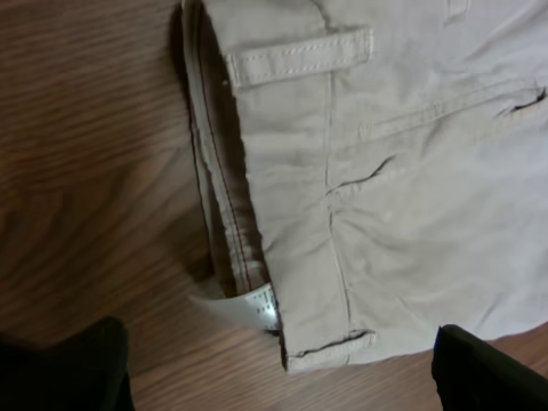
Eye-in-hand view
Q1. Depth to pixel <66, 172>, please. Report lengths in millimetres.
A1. About 205 mm

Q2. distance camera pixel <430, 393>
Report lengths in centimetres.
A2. About 30.6 cm

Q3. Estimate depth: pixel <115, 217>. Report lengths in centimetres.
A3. About 21.6 cm

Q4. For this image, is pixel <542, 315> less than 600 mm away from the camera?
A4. Yes

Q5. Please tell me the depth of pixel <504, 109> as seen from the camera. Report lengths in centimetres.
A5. About 21.5 cm

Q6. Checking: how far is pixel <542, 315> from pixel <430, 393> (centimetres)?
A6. About 11.1 cm

